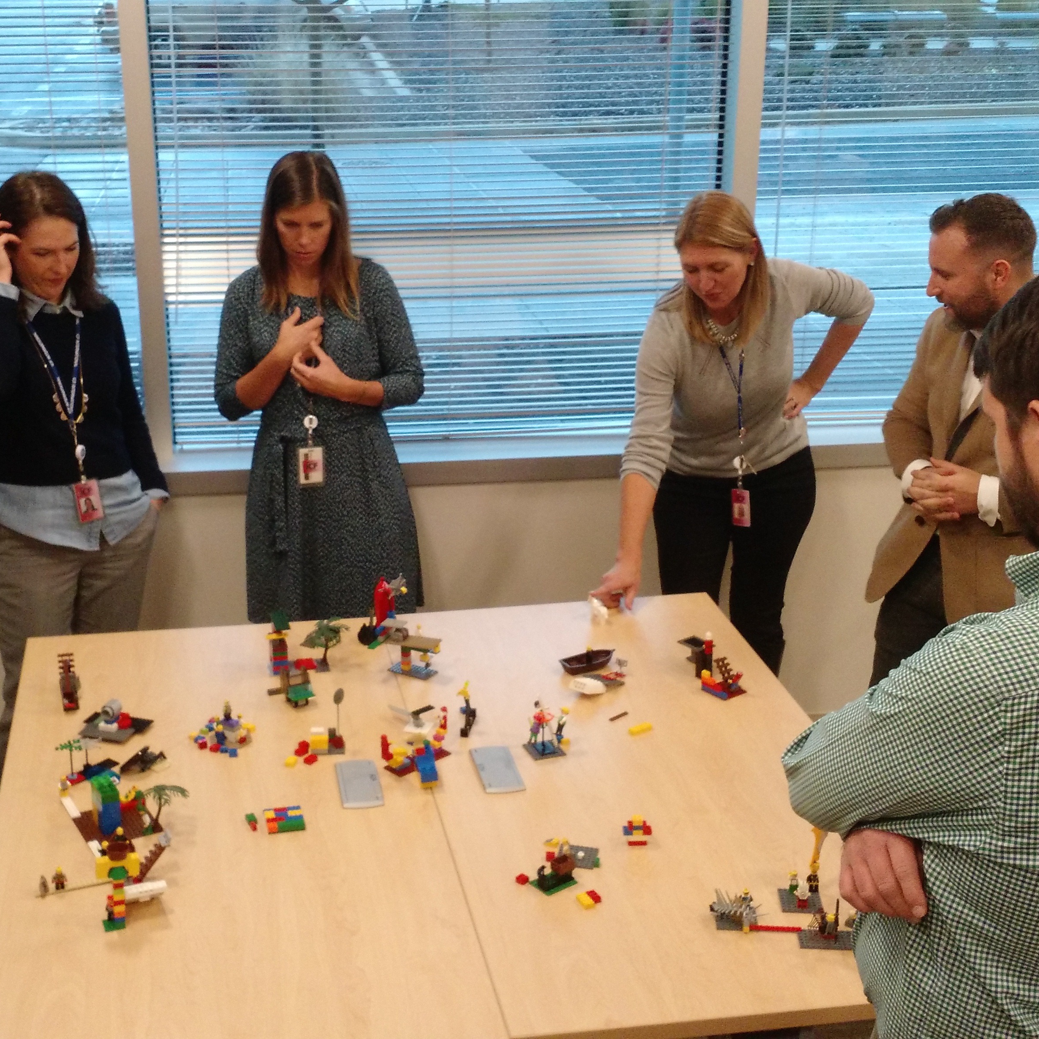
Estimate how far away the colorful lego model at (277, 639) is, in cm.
266.4
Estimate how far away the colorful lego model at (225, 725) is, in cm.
246.9
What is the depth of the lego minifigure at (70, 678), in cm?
258.6
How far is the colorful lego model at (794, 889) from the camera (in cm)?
194.8
